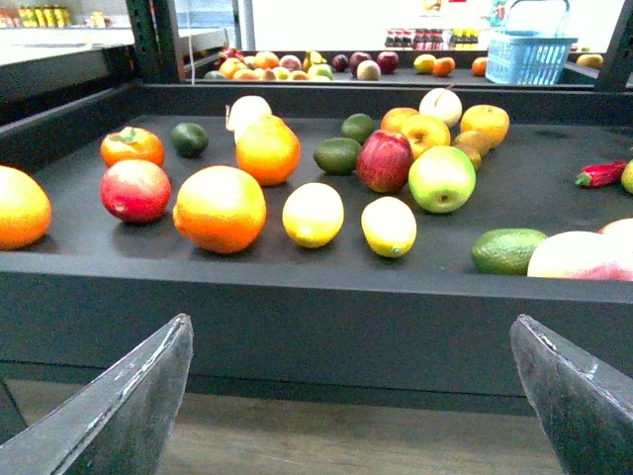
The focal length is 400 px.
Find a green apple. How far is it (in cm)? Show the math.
Pixel: (440, 177)
Endpoints: (415, 200), (469, 157)
Span in pixels = sqrt((469 - 415)**2 + (200 - 157)**2) = 69 px
Real span ~ 9.2 cm
Depth = focal length * real span / span in pixels = 400 * 9.2 / 69 = 53.3 cm
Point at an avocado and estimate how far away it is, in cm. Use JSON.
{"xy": [507, 250], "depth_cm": 37.2}
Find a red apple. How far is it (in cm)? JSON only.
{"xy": [384, 160], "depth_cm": 54.2}
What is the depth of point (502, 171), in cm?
65.9
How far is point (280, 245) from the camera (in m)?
0.447
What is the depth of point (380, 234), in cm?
40.8
